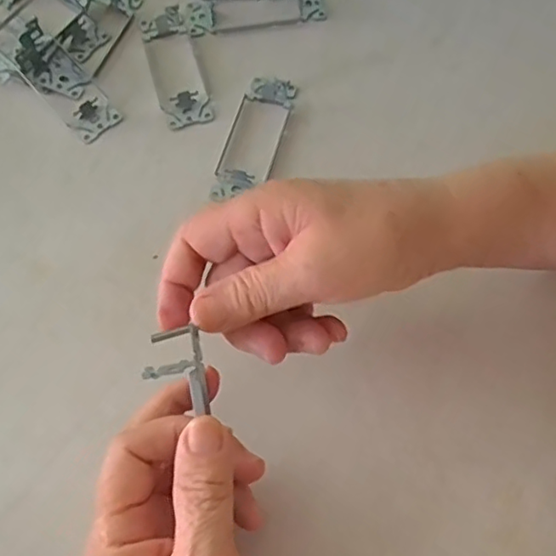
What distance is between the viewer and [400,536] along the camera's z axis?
317 mm

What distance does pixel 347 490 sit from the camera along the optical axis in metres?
0.326

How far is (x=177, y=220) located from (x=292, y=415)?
14.8 cm

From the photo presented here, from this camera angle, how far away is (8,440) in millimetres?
342

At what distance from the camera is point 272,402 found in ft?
1.096

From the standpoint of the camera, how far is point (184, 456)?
0.839ft

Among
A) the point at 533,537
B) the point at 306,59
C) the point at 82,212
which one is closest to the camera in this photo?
the point at 533,537

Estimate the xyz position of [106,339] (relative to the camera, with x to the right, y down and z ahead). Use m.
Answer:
(-0.104, 0.037, 0.360)

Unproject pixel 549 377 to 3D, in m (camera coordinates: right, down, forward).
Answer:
(0.159, 0.058, 0.347)

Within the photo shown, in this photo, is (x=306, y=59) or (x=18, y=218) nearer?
(x=18, y=218)

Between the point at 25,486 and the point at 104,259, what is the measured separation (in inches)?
5.52

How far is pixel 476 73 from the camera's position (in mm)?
436

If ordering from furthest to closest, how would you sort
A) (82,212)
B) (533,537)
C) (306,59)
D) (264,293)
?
(306,59) → (82,212) → (533,537) → (264,293)

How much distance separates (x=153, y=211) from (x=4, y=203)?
0.339ft

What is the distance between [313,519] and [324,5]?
371 millimetres

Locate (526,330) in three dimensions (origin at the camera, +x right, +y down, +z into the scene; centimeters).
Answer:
(14.9, 3.1, 35.4)

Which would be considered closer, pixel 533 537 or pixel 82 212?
pixel 533 537

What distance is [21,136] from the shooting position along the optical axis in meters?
0.416

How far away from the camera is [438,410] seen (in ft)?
1.117

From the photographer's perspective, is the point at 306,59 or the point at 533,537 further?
the point at 306,59

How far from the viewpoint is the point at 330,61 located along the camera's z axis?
1.449 ft

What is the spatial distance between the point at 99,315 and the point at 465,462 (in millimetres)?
231

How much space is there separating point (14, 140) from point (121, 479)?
27.2cm
